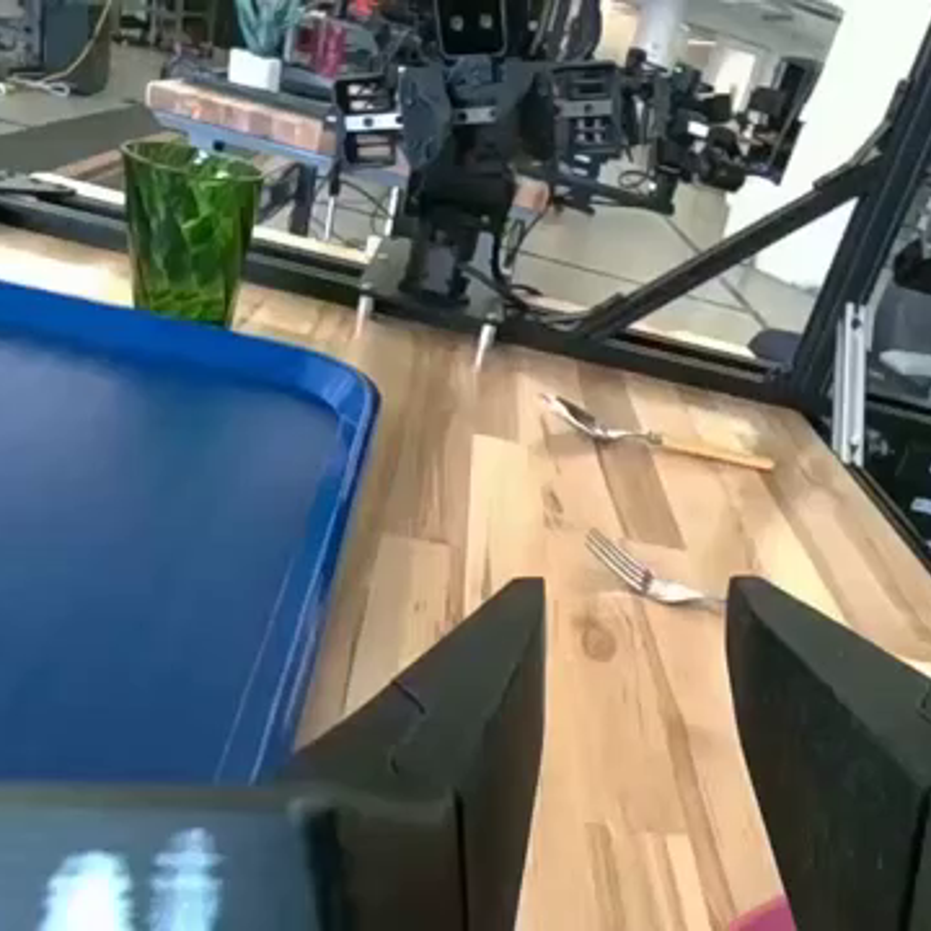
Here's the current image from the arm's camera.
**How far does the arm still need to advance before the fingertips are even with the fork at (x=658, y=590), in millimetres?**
about 308 mm

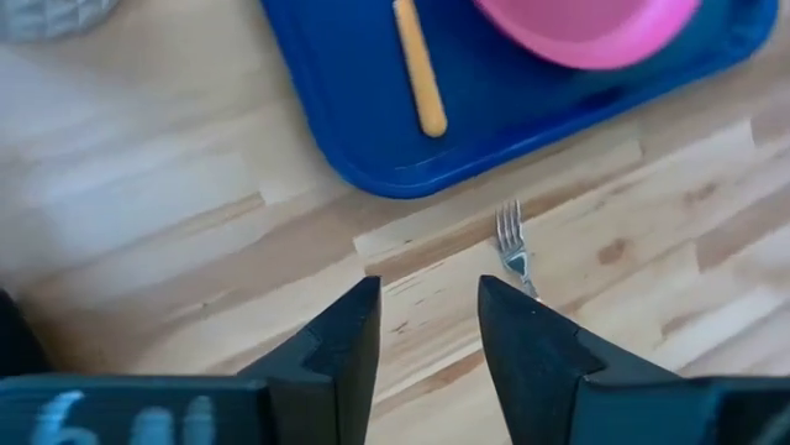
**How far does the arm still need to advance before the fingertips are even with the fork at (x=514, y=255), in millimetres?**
about 218 mm

